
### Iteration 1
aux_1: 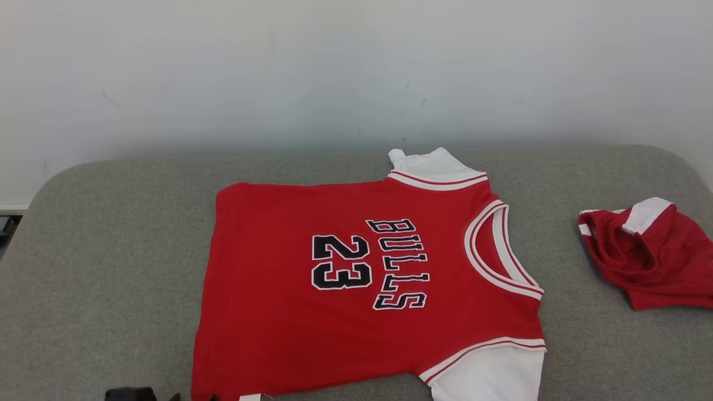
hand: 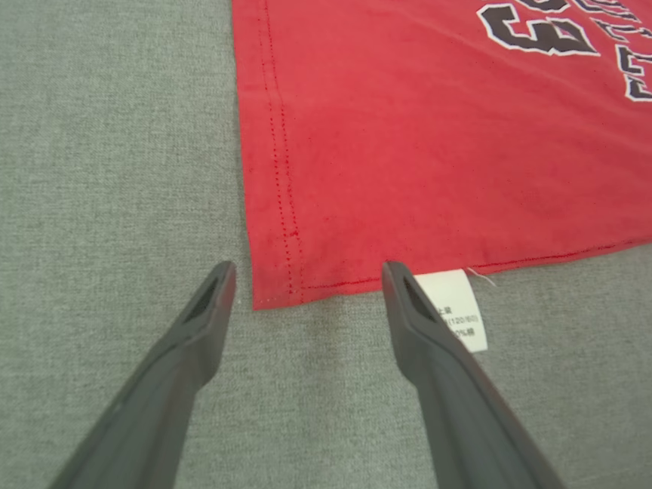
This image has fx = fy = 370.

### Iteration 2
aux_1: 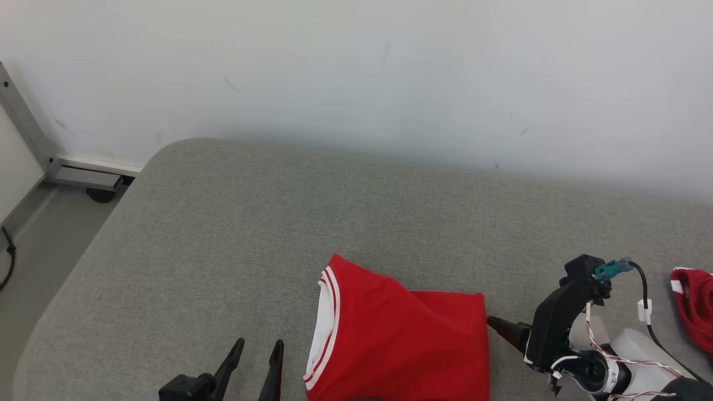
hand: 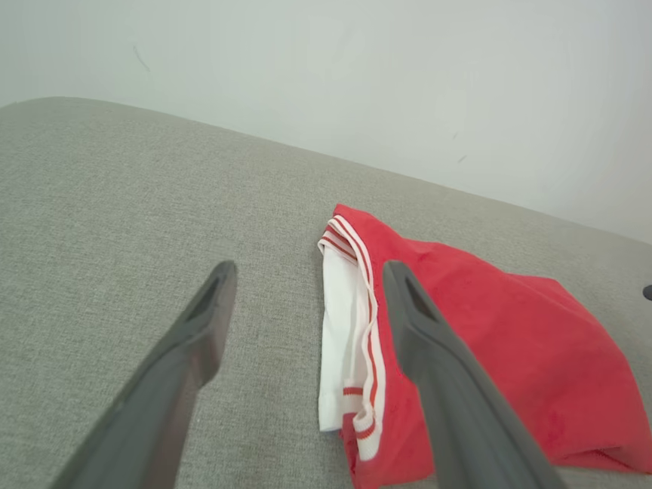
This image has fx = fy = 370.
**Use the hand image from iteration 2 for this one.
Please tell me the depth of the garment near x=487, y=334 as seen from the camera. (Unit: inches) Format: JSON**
{"estimate_in": 8.9}

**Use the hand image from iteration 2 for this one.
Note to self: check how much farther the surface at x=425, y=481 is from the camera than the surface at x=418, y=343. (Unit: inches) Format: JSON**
{"estimate_in": 4.1}

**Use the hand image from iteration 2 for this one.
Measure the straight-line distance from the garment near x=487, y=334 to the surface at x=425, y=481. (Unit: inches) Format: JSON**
{"estimate_in": 3.5}

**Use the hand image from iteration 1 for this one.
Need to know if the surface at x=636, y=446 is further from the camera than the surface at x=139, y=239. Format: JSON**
{"estimate": true}

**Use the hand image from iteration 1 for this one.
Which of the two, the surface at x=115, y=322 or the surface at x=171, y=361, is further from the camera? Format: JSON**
{"estimate": "surface at x=115, y=322"}

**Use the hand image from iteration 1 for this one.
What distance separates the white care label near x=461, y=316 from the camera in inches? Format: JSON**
{"estimate_in": 5.5}

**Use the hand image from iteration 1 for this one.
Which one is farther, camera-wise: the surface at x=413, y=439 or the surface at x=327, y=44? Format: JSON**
{"estimate": "surface at x=327, y=44"}

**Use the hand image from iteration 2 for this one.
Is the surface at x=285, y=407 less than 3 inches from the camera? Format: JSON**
{"estimate": false}

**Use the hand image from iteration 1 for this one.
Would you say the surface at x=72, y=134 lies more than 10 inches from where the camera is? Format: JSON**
{"estimate": false}

